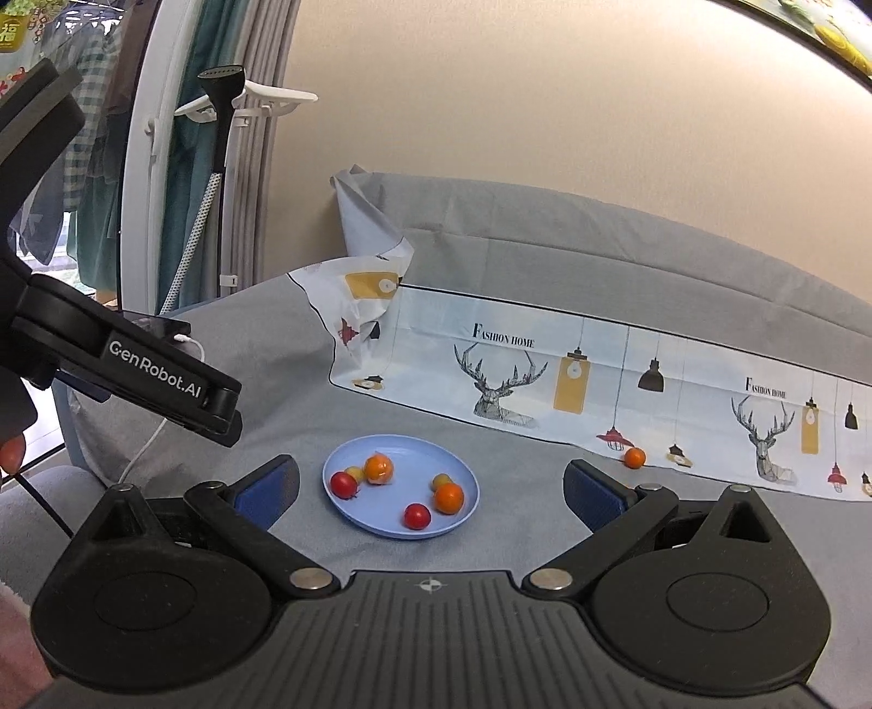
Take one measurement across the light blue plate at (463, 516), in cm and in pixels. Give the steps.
True span ≈ 19.8 cm
Opposite edges: (321, 474), (479, 500)
Span in pixels = √((479 - 321)² + (500 - 474)²) = 160 px
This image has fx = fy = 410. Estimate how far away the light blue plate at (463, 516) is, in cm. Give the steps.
Depth = focal length · true span / span in pixels = 410 · 19.8 / 160 = 50.7 cm
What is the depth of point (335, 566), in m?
0.368
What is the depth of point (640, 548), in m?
0.067
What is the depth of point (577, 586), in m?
0.055
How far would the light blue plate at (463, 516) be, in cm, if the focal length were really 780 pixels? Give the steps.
Depth = focal length · true span / span in pixels = 780 · 19.8 / 160 = 96.5 cm
